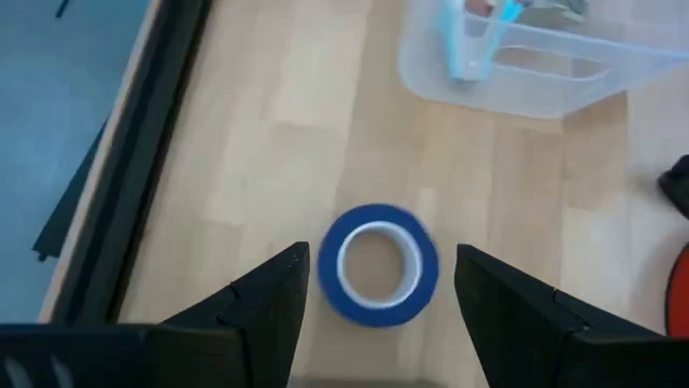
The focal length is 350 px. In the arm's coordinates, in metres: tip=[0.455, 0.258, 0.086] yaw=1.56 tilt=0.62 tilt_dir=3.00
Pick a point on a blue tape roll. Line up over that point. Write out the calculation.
Blue tape roll: pixel (377, 264)
Where the gripper would land: (353, 272)
Offset right in the picture ~ 0.014 m
Offset up in the picture ~ 0.004 m
Picture right, in the arm's axes = (cos(yaw), sin(yaw)) = (cos(1.56), sin(1.56)) = (0.011, 1.000)
Picture up, in the arm's axes = (-sin(yaw), cos(yaw)) = (-1.000, 0.011)
Move = offset right * picture right + offset up * picture up = 0.014 * (0.011, 1.000) + 0.004 * (-1.000, 0.011) = (-0.004, 0.014) m
Target = tip + move = (0.455, 0.258) + (-0.004, 0.014) = (0.451, 0.272) m
Length of the move = sqrt((-0.004)**2 + 0.014**2) = 0.015 m
Already lined up (within 0.02 m)? 0.015 < 0.02, so yes
